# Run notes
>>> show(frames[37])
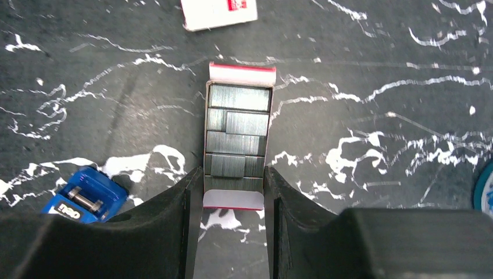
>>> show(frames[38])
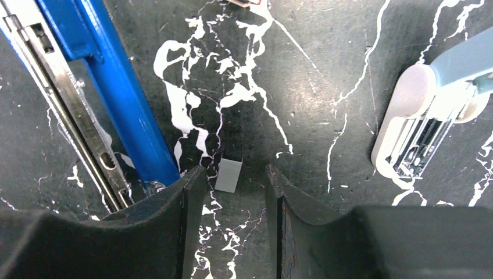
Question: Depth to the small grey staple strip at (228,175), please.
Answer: Approx. 15.7 cm

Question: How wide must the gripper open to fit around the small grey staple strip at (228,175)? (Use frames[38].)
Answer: Approx. 1.3 cm

